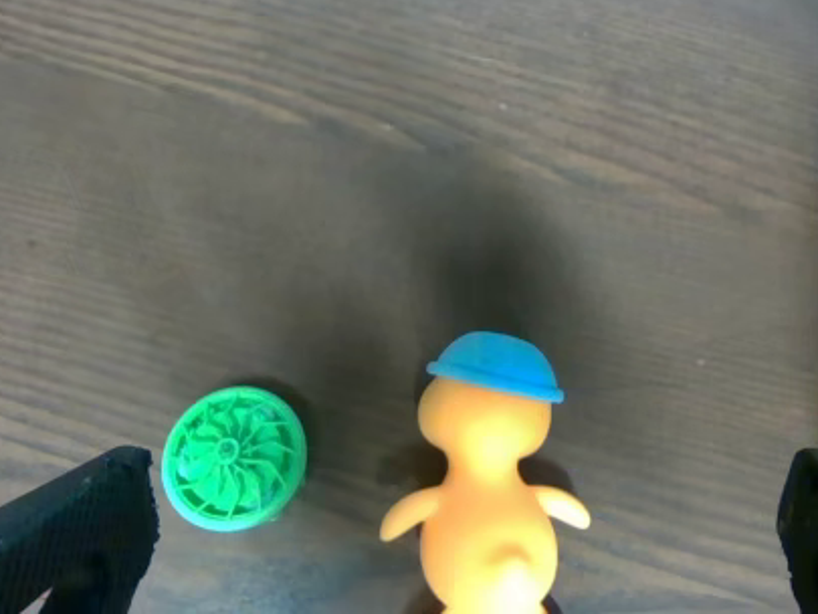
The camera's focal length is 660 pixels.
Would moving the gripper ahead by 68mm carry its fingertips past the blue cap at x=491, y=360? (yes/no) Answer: no
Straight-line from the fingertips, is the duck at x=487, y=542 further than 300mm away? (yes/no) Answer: no
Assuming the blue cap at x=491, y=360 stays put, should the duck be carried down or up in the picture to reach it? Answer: up
